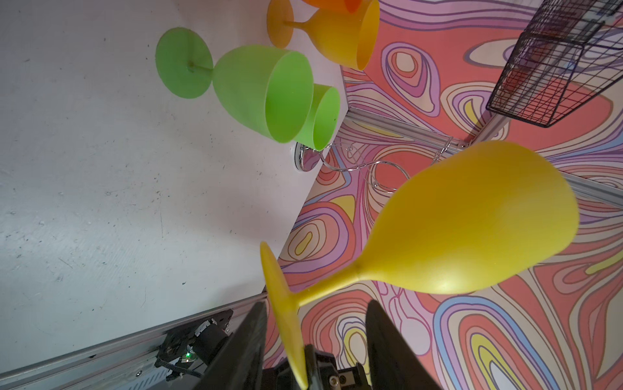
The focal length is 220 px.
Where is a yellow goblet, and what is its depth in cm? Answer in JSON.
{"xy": [342, 34], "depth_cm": 31.1}
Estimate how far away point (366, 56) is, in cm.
36.8
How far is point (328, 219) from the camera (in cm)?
81.8
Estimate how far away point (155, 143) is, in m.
0.28
